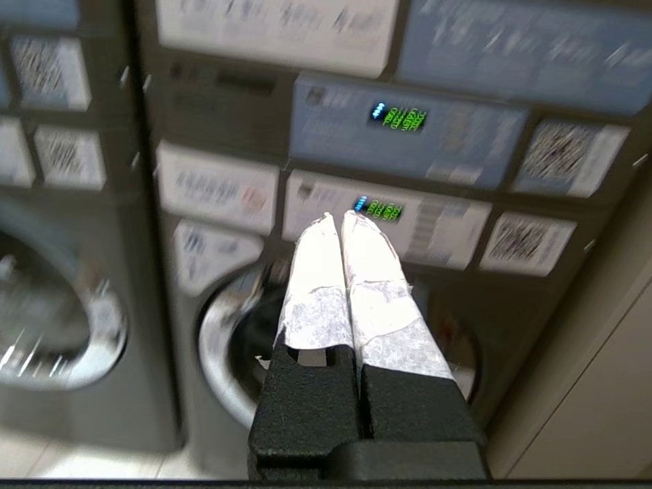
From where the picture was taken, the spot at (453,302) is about 72 centimetres away.
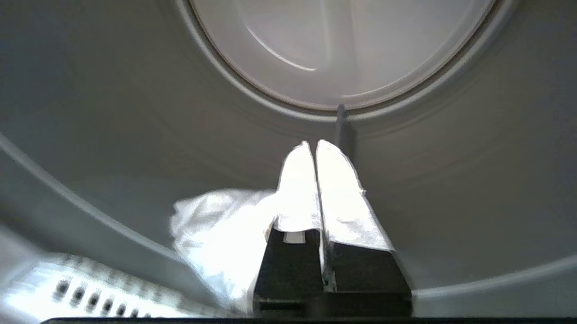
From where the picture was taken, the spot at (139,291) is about 22 centimetres away.
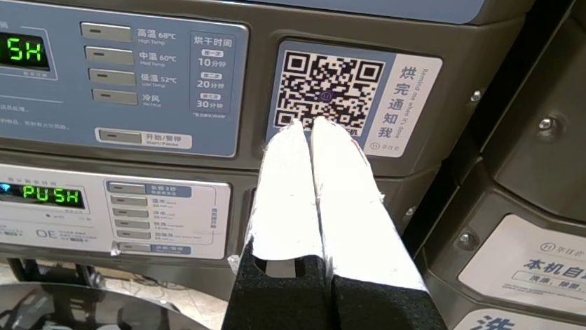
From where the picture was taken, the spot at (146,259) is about 41 centimetres away.
